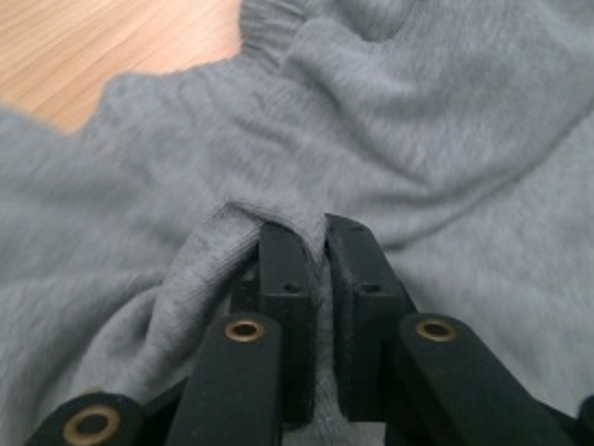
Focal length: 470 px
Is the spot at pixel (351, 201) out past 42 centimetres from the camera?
No.
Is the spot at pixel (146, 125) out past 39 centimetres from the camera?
No.
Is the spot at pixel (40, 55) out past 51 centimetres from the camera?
No.
